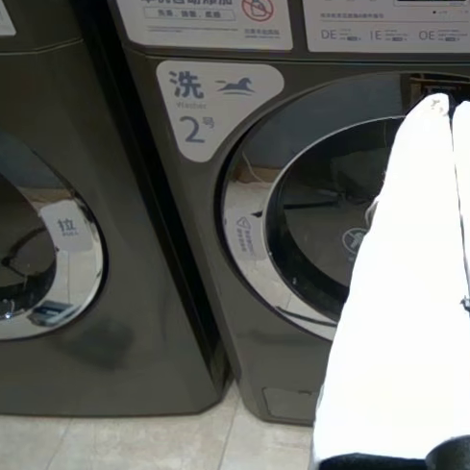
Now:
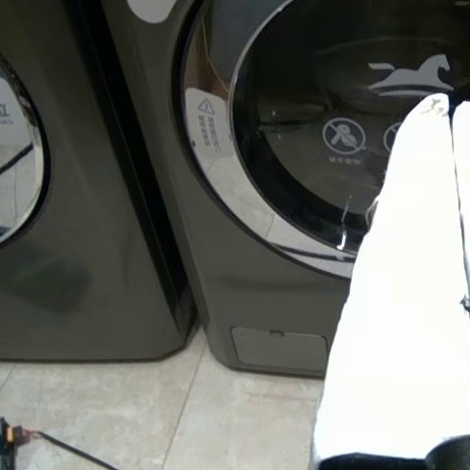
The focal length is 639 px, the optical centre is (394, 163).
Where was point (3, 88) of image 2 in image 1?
[71, 209]
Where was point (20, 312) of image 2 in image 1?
[77, 378]
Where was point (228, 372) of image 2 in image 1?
[260, 423]
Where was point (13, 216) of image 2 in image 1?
[76, 304]
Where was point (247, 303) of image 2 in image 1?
[277, 369]
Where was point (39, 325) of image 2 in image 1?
[94, 387]
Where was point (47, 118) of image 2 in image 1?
[107, 229]
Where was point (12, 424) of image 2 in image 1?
out of view
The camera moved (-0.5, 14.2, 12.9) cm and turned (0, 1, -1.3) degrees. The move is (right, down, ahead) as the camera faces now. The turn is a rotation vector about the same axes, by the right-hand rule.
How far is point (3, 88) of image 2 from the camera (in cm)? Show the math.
In image 1: (71, 209)
Lens distortion: small
With the camera's turn undone = (71, 209) rotated by (0, -1, 1.3) degrees = (56, 202)
Parallax in y = 202 - 88 = 114 px
Pixels from centre = 202 - 163 = 39 px
Depth = (focal length * move down - pixels from centre * move ahead) / parallax = (639 * 14.2 - 39 * 12.9) / 114 = (9073.8 - 503.1) / 114 = 8570.7 / 114 = 75.2 cm
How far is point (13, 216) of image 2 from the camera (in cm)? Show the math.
In image 1: (76, 304)
Lens distortion: small
With the camera's turn undone = (76, 304) rotated by (0, -1, 1.3) degrees = (59, 298)
Parallax in y = 298 - 216 = 82 px
Pixels from centre = 298 - 163 = 135 px
Depth = (focal length * move down - pixels from centre * move ahead) / parallax = (639 * 14.2 - 135 * 12.9) / 82 = (9073.8 - 1741.5) / 82 = 7332.3 / 82 = 89.4 cm
